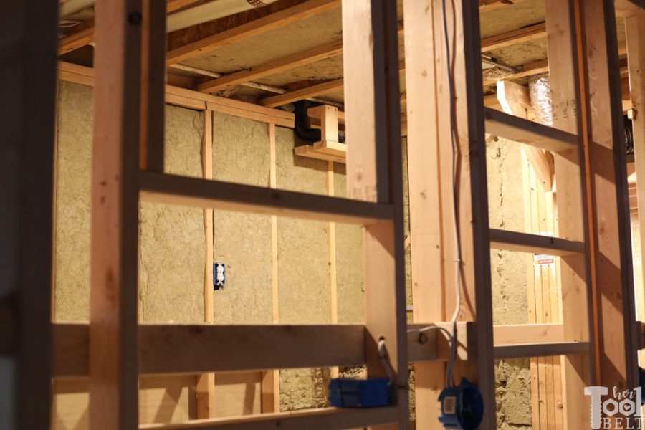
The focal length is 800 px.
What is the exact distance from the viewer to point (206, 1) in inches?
149

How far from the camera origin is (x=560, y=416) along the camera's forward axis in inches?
227

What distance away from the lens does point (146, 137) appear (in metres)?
1.40

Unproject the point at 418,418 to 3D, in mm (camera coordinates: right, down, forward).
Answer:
(250, 532, 2084)

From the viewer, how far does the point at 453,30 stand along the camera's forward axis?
6.94 feet

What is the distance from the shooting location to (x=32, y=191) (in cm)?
88

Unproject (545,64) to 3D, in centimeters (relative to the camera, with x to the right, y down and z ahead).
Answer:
(150, -101, 538)

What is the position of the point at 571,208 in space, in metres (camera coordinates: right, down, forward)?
(0.82, -0.02, 2.64)

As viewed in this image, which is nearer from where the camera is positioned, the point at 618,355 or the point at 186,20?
the point at 618,355

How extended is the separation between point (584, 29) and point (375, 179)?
1.37 meters

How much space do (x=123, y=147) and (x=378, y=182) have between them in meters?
0.68

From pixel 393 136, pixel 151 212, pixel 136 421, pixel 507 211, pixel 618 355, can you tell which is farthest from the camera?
pixel 507 211

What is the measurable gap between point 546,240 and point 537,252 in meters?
0.10

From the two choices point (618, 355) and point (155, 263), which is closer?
point (618, 355)

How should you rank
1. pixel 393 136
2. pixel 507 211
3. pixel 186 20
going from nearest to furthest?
1. pixel 393 136
2. pixel 186 20
3. pixel 507 211

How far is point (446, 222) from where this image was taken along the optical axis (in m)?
2.08

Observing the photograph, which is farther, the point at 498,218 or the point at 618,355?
the point at 498,218

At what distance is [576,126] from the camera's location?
2664 mm

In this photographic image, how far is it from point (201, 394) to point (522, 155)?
9.87ft

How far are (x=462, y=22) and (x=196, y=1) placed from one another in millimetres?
2003

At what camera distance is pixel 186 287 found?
556 cm

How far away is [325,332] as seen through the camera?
1.69 meters

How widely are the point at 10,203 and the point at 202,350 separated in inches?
25.6
